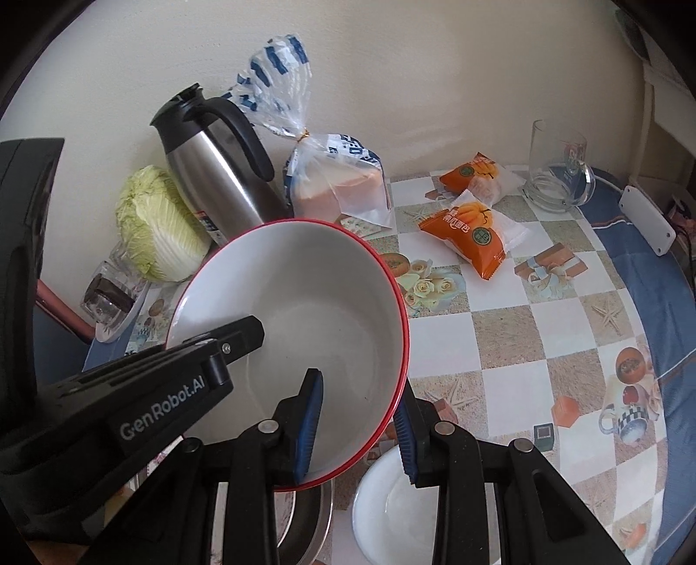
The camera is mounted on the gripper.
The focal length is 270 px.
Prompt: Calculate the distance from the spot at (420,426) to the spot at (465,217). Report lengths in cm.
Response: The distance is about 25 cm.

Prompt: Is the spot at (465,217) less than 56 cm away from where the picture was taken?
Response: yes

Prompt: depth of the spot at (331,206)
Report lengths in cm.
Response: 28 cm from the camera.

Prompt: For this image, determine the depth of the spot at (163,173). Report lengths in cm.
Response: Around 30 cm.

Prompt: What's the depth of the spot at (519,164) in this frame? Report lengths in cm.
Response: The depth is 35 cm.

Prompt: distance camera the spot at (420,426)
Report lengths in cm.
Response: 8 cm from the camera.

